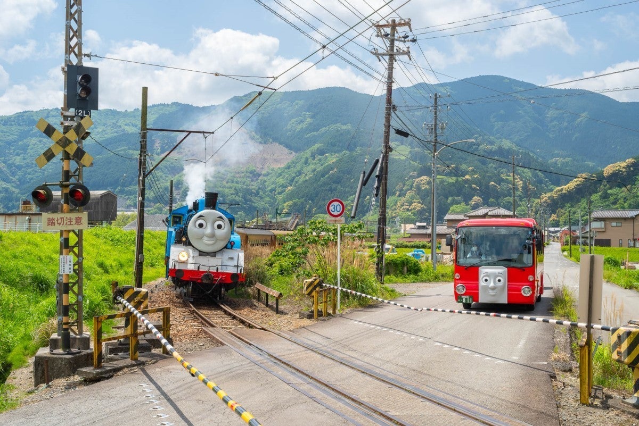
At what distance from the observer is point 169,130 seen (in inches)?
842

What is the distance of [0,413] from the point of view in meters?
6.86

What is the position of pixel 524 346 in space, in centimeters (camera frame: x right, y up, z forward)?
(392, -255, 1073)

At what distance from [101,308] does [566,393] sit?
482 inches

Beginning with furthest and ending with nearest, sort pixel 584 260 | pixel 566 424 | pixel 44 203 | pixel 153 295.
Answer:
pixel 153 295, pixel 44 203, pixel 584 260, pixel 566 424

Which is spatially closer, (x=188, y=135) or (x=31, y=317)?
(x=31, y=317)

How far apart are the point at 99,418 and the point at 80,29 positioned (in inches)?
298

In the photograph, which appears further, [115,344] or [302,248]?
[302,248]

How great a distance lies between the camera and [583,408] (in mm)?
6832

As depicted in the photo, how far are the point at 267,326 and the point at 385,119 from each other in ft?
39.6

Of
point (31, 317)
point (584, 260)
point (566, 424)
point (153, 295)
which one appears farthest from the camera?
point (153, 295)

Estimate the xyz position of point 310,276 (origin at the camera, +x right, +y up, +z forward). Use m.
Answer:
(-0.29, -1.97, 17.38)

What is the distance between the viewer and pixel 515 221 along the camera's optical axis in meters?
15.9

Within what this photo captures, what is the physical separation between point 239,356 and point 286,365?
1.10 metres

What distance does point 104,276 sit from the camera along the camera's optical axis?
80.5ft

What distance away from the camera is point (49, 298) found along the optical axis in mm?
16641

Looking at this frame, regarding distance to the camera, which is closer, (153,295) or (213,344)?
(213,344)

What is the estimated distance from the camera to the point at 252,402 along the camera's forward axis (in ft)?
21.9

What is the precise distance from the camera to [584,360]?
701cm

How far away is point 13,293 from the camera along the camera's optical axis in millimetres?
17047

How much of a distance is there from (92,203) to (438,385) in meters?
73.7

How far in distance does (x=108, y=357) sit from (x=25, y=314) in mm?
7009

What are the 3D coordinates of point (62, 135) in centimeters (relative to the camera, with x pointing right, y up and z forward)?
(-420, 126, 920)
